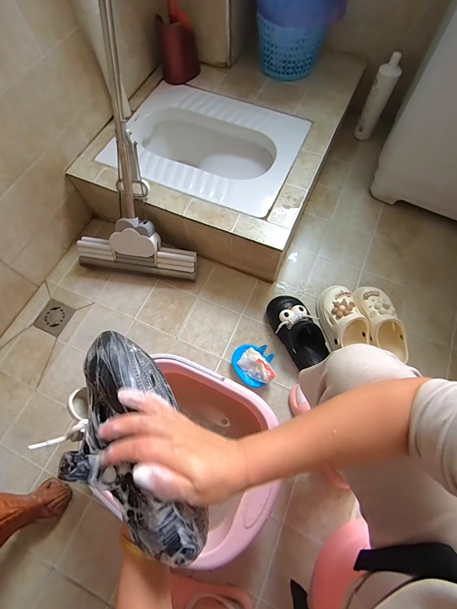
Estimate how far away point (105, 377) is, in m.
0.293
